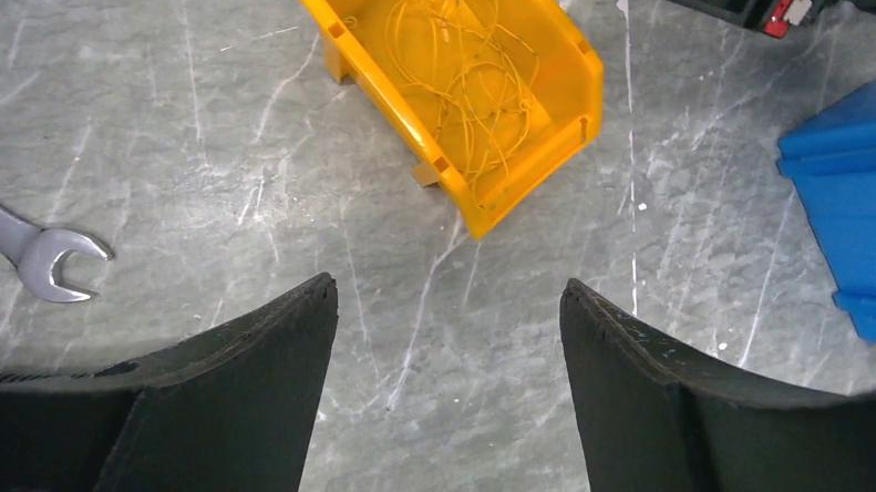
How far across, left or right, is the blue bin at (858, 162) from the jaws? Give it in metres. My estimate is 0.295 metres to the right.
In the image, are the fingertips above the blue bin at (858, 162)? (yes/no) No.
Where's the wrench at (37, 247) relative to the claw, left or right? Left.
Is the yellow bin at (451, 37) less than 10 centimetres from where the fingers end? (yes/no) no
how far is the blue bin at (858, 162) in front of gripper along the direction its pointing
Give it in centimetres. The blue bin at (858, 162): 18.3 centimetres.
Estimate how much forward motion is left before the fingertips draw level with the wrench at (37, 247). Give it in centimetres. 8.2 centimetres ahead.
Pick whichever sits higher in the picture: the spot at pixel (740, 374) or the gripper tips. In the picture, the gripper tips appear higher than the spot at pixel (740, 374).
